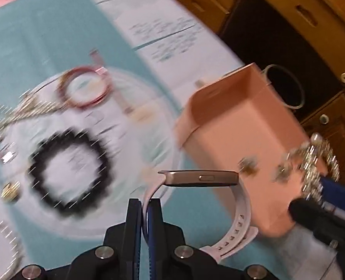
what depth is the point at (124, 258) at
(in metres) It's 0.078 m away.
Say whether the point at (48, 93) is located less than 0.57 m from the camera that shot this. Yes
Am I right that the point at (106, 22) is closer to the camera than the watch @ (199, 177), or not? No
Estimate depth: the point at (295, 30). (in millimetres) 684 mm, roughly.
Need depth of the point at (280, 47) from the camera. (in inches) Around 40.7 in.
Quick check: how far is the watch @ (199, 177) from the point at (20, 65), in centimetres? Approximately 28.7 cm.
